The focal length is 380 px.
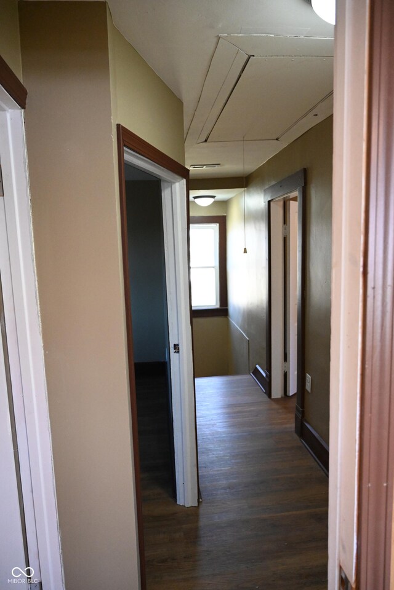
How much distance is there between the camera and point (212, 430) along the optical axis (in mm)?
3430

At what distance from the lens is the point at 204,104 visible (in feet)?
7.31

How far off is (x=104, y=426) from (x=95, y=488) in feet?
0.87

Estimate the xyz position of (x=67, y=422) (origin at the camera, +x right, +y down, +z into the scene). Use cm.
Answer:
(-51, 50, 148)

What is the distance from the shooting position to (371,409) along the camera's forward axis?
22.6 inches

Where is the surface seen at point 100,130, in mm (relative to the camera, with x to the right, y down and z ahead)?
(-350, -595, 1371)

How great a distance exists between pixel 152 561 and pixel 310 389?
167cm

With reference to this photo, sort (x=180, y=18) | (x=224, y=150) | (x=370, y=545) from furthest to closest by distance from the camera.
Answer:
(x=224, y=150), (x=180, y=18), (x=370, y=545)

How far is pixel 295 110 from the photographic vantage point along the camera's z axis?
93.9 inches

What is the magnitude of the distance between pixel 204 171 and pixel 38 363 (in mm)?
3627

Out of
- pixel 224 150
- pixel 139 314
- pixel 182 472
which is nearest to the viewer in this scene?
pixel 182 472

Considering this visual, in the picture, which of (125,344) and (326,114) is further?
(326,114)

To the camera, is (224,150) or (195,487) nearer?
(195,487)

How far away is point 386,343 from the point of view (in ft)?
1.80

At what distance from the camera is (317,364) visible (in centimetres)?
288

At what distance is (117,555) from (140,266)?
3379 mm

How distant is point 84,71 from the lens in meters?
1.34

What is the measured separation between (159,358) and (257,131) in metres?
2.91

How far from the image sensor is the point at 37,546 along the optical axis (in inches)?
58.0

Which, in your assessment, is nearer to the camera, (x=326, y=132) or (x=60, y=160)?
(x=60, y=160)

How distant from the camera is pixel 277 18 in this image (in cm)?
135

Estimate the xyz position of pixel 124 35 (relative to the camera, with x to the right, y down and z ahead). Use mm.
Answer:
(-281, -1001, 1463)

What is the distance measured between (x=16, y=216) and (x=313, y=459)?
273cm
